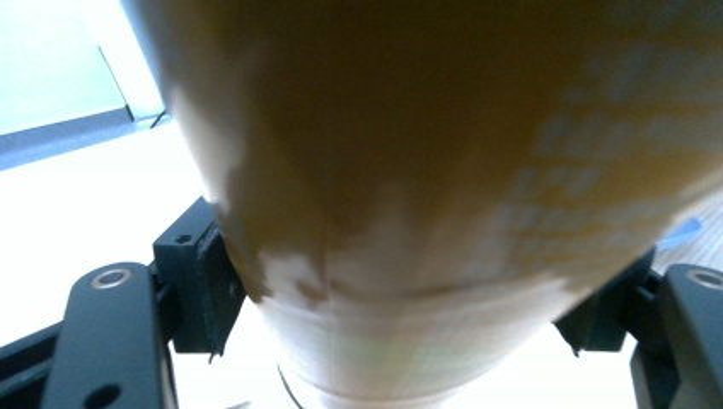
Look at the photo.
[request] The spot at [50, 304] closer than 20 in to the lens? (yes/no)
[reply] yes
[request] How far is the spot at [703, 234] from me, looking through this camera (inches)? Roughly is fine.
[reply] 12 in
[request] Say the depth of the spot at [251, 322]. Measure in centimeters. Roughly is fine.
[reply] 24 cm
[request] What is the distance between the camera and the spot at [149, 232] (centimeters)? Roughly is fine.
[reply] 30 cm
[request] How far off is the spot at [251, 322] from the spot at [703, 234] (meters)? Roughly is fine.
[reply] 0.38 m
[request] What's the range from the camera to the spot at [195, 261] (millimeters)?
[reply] 73 mm
